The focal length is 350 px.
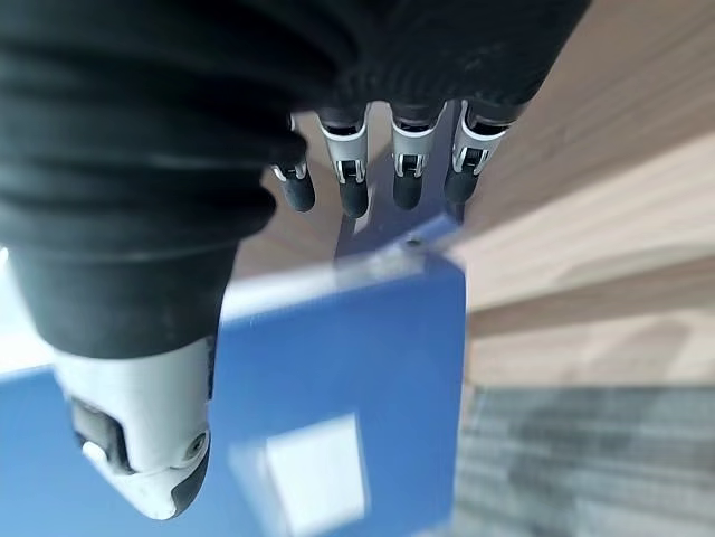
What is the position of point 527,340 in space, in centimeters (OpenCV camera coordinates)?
(38.9, 11.5, 72.7)

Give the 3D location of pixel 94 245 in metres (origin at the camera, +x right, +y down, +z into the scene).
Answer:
(-0.036, -0.006, 0.052)

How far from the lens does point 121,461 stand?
81 millimetres

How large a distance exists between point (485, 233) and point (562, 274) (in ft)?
0.35

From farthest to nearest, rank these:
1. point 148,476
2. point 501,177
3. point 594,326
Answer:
point 594,326, point 501,177, point 148,476

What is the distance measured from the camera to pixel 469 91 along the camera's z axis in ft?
0.28

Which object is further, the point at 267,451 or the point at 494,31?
the point at 267,451

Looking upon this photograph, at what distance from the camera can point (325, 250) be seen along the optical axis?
71.5 cm

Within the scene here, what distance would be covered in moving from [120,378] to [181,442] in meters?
0.03

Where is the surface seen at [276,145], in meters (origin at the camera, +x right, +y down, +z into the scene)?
(-0.012, -0.026, 0.065)

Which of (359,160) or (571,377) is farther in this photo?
(571,377)

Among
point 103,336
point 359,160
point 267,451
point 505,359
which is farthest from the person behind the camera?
point 505,359

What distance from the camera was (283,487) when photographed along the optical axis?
20.9cm

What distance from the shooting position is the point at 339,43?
6.2 centimetres

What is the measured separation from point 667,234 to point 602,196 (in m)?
0.07

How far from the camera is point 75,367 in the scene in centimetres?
6.6

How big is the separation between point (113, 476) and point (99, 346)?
0.145 feet

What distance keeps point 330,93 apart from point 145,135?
4.0 cm

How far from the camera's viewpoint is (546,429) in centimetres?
70.9

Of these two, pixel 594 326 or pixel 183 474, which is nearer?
pixel 183 474

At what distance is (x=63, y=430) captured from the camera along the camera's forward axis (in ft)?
0.56

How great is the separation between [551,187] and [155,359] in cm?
41.0

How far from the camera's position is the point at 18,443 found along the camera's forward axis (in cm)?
16.7
